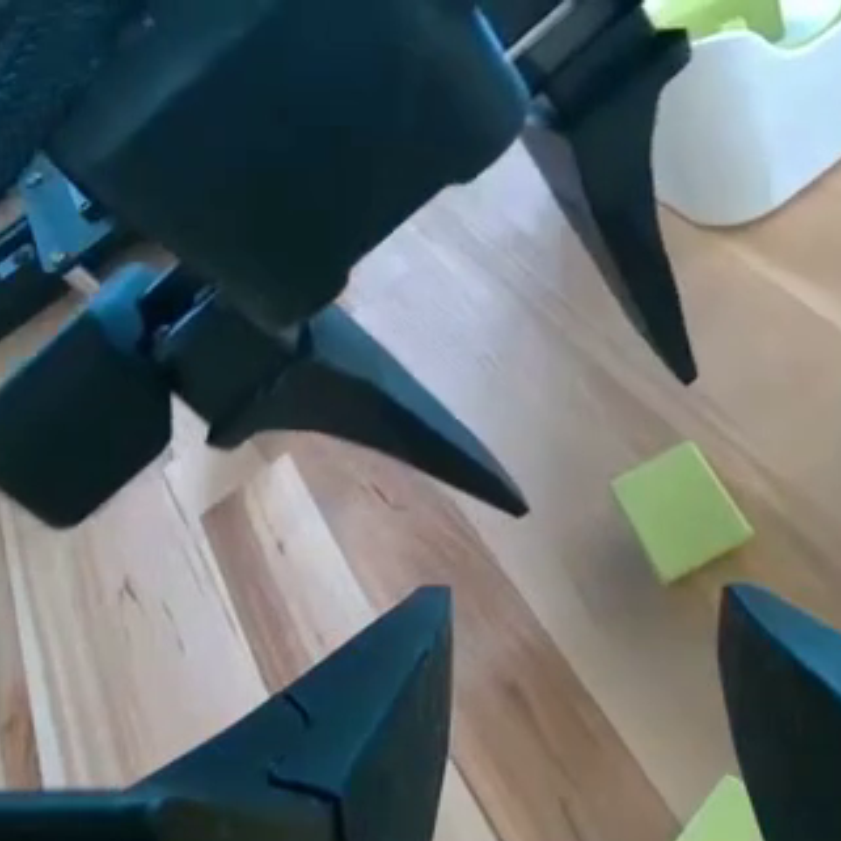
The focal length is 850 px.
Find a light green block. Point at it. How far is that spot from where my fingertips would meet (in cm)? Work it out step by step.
Where the fingertips would meet: pixel (596, 619), depth ≈ 10.9 cm
Light green block: pixel (687, 520), depth ≈ 26.1 cm
Ahead = object depth - fingertip depth = 26.1 - 10.9 = 15.2 cm
Right of the fingertips ≈ 4.3 cm
Down from the fingertips ≈ -0.5 cm
Distance = sqrt(ahead^2 + right^2 + down^2) = sqrt(15.2^2 + 4.3^2 + (-0.5)^2) = 15.8 cm
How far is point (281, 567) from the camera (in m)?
0.313
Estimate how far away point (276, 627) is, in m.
0.299
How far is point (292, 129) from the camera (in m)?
0.100
